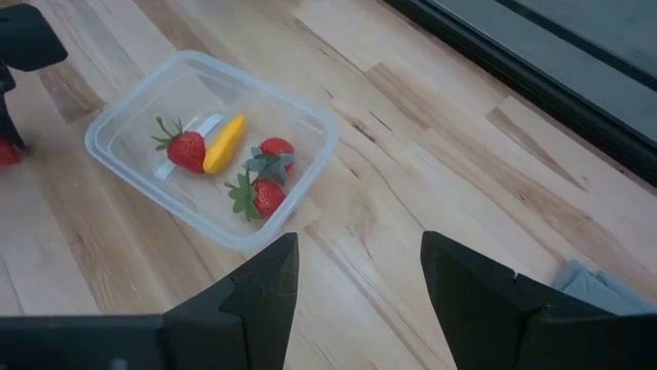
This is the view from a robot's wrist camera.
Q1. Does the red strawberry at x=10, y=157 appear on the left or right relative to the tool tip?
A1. Left.

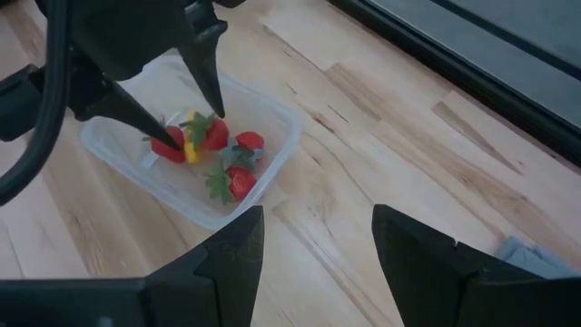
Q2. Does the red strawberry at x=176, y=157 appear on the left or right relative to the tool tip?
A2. Left.

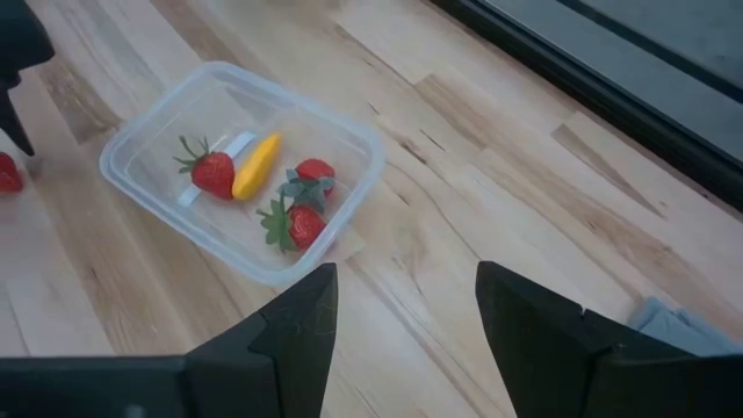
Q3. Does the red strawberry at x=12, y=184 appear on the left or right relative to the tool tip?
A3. Left.

